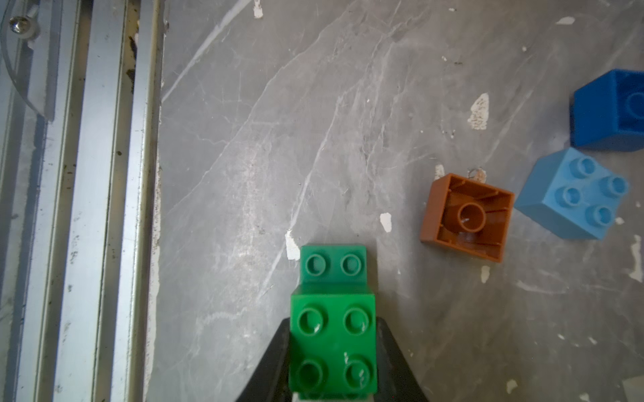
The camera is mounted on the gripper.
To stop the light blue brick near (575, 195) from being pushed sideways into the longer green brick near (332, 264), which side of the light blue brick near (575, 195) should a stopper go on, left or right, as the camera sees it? left
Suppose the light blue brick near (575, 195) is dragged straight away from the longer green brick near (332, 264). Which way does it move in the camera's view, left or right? right
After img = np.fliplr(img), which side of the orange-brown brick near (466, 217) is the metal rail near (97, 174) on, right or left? right
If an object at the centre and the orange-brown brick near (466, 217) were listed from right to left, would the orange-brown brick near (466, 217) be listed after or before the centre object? before
